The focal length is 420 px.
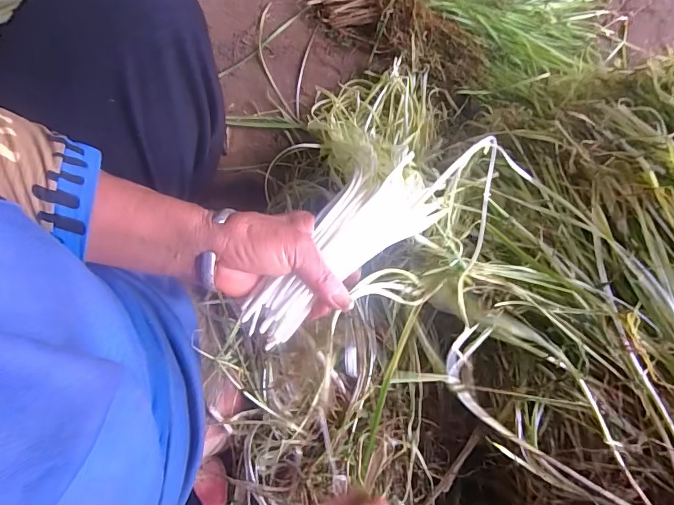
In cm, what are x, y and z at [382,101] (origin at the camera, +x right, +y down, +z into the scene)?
(8.0, -26.3, 73.6)

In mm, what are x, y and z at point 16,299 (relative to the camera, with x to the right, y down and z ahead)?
(-161, 24, 212)

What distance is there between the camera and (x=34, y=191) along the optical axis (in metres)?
0.284

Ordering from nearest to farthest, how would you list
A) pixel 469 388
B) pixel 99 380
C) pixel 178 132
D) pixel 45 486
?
1. pixel 45 486
2. pixel 99 380
3. pixel 178 132
4. pixel 469 388

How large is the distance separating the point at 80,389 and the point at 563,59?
0.890 metres

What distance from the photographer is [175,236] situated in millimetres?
308

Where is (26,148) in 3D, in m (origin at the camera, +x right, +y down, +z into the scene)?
(-0.212, -0.071, 0.289)

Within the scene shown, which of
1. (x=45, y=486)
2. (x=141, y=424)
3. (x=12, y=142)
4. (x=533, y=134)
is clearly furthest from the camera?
(x=533, y=134)

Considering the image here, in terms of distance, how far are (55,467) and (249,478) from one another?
371 mm

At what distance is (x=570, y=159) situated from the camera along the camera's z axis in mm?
534

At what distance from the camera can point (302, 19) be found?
782 millimetres

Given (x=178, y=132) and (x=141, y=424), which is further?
(x=178, y=132)

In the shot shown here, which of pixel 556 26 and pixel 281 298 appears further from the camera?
pixel 556 26

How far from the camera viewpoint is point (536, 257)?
46.5 cm

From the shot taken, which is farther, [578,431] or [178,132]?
[578,431]

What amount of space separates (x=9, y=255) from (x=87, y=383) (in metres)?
0.080

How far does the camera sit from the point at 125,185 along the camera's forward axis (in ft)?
1.017

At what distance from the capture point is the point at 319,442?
0.504 m

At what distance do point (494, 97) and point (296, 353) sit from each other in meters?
0.552

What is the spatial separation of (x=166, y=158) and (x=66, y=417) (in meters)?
0.223

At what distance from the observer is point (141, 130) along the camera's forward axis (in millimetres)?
327

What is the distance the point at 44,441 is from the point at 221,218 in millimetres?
174

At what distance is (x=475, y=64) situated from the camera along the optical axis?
756mm
